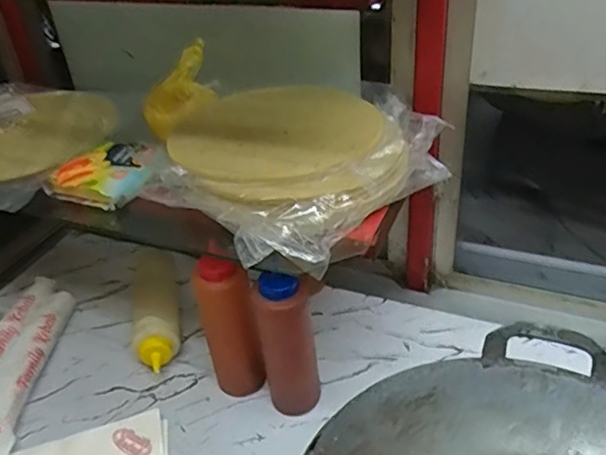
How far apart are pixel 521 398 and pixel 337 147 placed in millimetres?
271

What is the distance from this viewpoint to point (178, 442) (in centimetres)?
64.1

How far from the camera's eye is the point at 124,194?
0.558m

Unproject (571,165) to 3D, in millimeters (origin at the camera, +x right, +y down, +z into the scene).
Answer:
(688, -160, 1481)

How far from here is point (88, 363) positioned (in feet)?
2.467

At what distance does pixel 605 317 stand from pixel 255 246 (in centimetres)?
49.6

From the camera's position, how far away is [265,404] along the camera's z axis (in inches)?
26.66

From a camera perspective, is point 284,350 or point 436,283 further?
point 436,283

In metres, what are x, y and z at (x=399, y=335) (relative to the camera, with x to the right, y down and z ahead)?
(0.127, 0.141, 0.753)

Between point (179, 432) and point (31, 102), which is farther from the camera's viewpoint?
point (31, 102)

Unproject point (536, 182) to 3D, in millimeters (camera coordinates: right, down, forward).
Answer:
(612, -117, 1513)

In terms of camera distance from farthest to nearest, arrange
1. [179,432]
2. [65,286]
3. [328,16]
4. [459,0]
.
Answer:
1. [65,286]
2. [328,16]
3. [179,432]
4. [459,0]

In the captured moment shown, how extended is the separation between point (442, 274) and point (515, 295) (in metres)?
0.098

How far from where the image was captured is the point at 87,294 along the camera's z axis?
849mm

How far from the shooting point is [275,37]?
73.0 cm

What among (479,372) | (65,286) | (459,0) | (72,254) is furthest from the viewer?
(72,254)

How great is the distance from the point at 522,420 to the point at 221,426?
0.335m

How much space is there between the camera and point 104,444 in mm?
643

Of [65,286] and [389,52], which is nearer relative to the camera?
[389,52]

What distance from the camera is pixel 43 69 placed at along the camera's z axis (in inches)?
39.16

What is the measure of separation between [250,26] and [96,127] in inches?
9.54

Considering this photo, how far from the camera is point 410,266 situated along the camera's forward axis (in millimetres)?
805

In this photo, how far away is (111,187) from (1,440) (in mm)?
334
